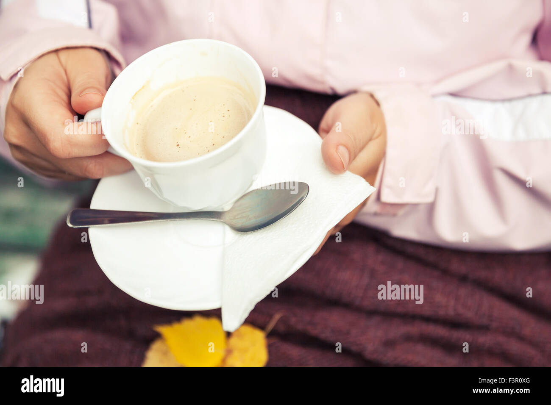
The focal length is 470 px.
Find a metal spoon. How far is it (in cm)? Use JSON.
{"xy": [234, 217], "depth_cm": 27.2}
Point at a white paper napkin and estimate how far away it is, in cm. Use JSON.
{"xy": [291, 231], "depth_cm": 25.4}
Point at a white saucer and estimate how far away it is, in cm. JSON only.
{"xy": [163, 245], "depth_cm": 27.3}
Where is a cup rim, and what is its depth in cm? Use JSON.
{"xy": [200, 157], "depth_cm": 22.4}
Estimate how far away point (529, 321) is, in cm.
32.3
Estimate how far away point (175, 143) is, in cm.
27.2
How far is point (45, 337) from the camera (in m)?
0.345
